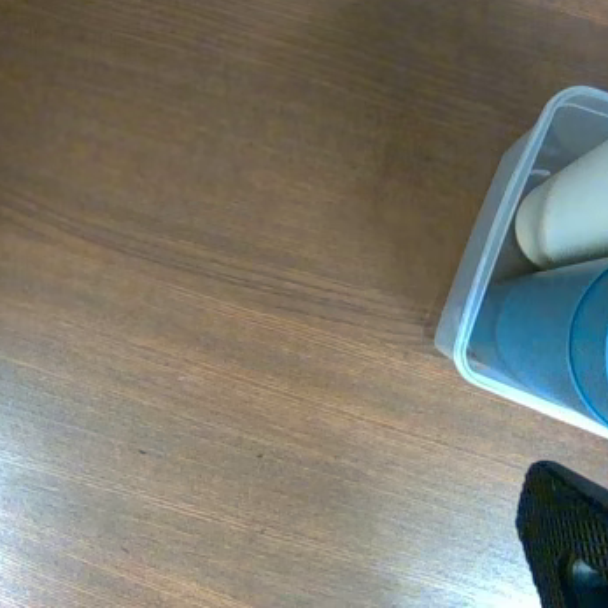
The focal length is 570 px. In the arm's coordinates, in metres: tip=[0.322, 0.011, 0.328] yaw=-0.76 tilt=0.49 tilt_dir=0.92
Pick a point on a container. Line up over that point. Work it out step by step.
Container: at (586, 114)
Going straight down, the gripper lands at: (276, 352)
Gap right in the picture ≈ 0.181 m
Gap up in the picture ≈ 0.147 m
Picture right, in the arm's axes = (cos(yaw), sin(yaw)) = (cos(-0.76), sin(-0.76)) = (0.725, -0.689)
Picture up, in the arm's axes = (-sin(yaw), cos(yaw)) = (0.689, 0.725)
Move = gap right × picture right + gap up × picture up = 0.181 × (0.725, -0.689) + 0.147 × (0.689, 0.725) = (0.233, -0.018) m
Goal = tip + move = (0.322, 0.011) + (0.233, -0.018) = (0.555, -0.007) m
Length of the move = √(0.233² + (-0.018)²) = 0.234 m
Lined up to begin with (within 0.02 m)? 0.234 ≥ 0.02, so no
